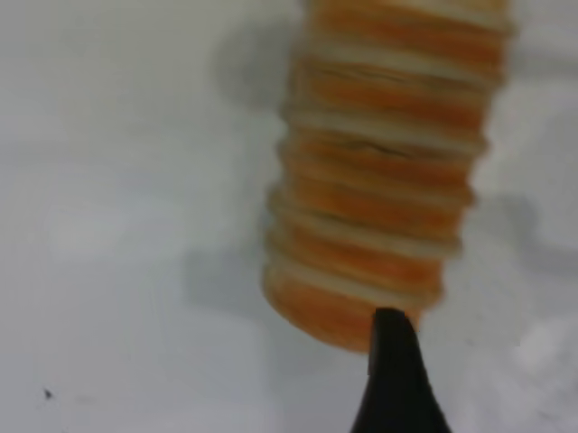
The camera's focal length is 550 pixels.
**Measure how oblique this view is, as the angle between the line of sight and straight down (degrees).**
roughly 11 deg

